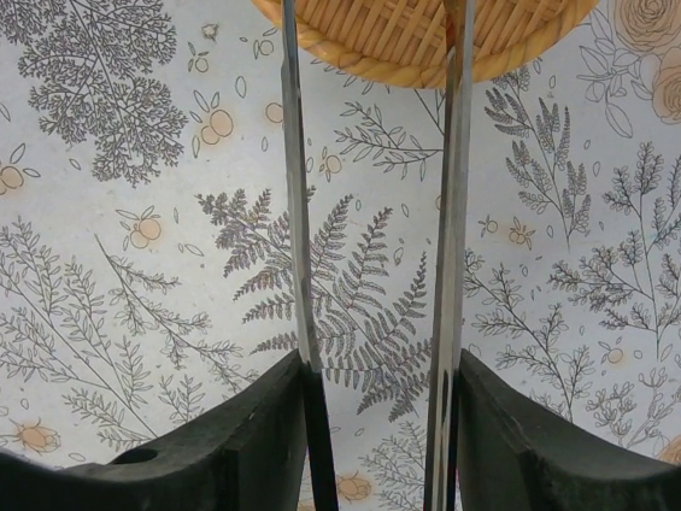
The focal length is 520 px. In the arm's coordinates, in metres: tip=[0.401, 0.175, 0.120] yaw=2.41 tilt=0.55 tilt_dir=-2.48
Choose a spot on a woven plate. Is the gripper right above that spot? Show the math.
Woven plate: pixel (375, 36)
Where the gripper would land: (356, 255)
Offset right in the image ≈ 0.008 m
Offset up in the image ≈ 0.096 m
Image right, in the arm's axes = (cos(yaw), sin(yaw)) = (cos(2.41), sin(2.41)) = (-0.744, 0.668)
Image up, in the arm's axes = (-sin(yaw), cos(yaw)) = (-0.668, -0.744)
Move = offset right × image right + offset up × image up = 0.008 × (-0.744, 0.668) + 0.096 × (-0.668, -0.744) = (-0.070, -0.066) m
Goal = tip + move = (0.401, 0.175) + (-0.070, -0.066) = (0.331, 0.109) m
Distance to move = √((-0.070)² + (-0.066)²) = 0.096 m
Lined up (within 0.02 m)? 0.096 ≥ 0.02, so no
